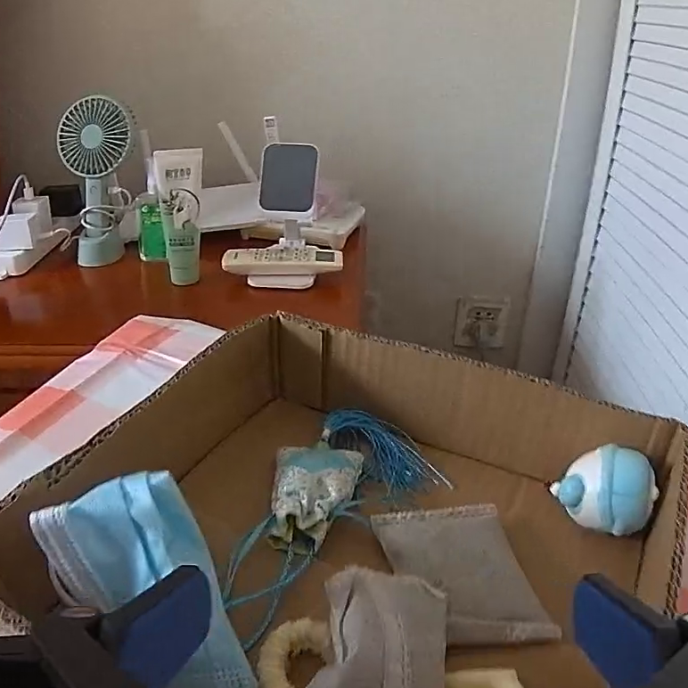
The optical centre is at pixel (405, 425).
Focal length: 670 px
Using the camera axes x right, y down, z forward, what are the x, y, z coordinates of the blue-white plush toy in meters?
(0.106, 0.031, 0.316)
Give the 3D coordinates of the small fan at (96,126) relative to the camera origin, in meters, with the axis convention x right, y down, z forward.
(-0.355, -0.361, 0.685)
